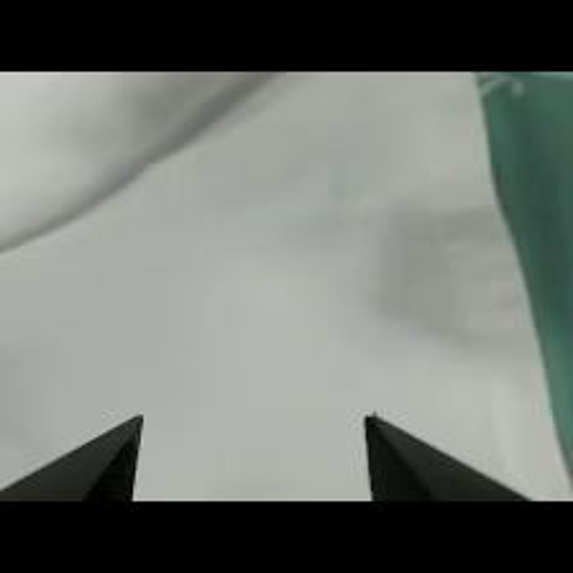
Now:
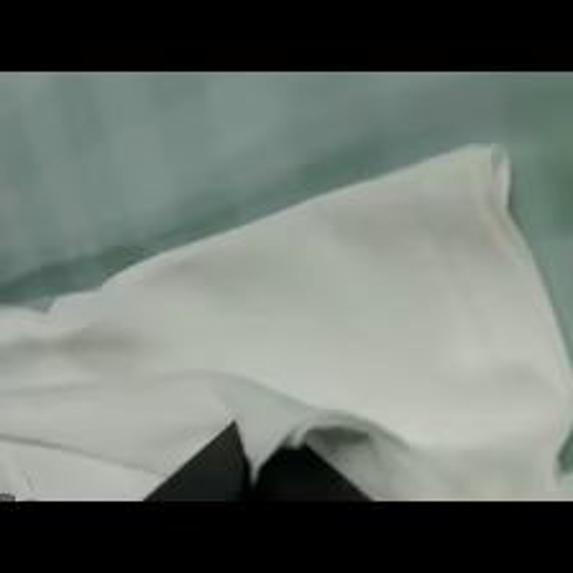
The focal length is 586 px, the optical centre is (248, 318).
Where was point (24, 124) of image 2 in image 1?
out of view
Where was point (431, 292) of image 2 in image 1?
out of view
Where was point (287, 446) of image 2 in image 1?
on the gripper
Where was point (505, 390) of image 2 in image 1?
out of view
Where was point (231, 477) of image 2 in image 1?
on the gripper
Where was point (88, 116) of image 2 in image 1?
out of view
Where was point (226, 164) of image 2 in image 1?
out of view
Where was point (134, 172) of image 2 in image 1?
out of view
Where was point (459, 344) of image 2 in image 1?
out of view
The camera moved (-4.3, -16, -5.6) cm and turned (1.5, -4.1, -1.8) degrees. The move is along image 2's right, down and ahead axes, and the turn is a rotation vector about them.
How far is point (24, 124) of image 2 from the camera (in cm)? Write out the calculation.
Match in image 1: out of view, so can't triangulate
Depth ≈ 36.2 cm
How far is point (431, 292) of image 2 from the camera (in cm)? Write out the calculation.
Match in image 1: out of view, so can't triangulate
Depth ≈ 21.4 cm
